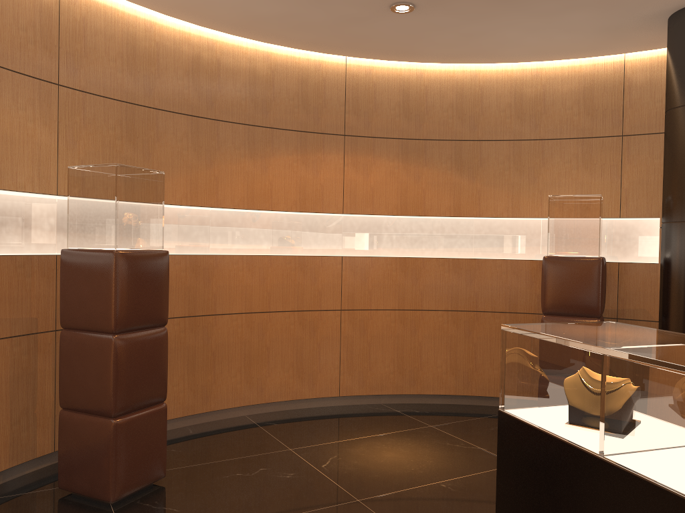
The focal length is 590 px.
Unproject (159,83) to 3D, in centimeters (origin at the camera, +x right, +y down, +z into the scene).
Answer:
(-144, -136, 468)

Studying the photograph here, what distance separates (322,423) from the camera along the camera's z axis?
516cm

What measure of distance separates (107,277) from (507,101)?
13.3 ft

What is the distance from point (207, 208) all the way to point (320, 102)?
148 cm

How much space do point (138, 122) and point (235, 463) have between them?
264cm

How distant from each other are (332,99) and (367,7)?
130 cm

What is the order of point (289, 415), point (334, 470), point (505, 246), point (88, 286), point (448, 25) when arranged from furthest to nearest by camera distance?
1. point (505, 246)
2. point (289, 415)
3. point (448, 25)
4. point (334, 470)
5. point (88, 286)

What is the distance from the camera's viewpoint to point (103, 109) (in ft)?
14.1

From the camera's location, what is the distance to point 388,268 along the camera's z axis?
18.9 feet

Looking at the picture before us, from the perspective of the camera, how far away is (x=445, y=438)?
481 centimetres

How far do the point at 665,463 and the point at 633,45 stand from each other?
435 centimetres

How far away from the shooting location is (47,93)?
12.9 feet

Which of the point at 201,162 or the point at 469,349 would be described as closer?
the point at 201,162

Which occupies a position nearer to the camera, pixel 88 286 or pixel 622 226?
pixel 88 286

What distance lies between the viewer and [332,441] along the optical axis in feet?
15.4

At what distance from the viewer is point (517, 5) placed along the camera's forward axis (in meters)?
4.27

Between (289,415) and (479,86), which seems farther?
(479,86)

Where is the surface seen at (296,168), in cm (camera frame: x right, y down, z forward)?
(-42, -81, 547)

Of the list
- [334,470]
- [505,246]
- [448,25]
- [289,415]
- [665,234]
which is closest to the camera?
[334,470]

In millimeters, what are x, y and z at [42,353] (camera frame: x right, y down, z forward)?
(-1994, 647, 3942)

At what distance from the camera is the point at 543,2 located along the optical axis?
13.8ft

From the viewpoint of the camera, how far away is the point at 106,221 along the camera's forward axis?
346cm

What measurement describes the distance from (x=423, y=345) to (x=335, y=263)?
3.89ft
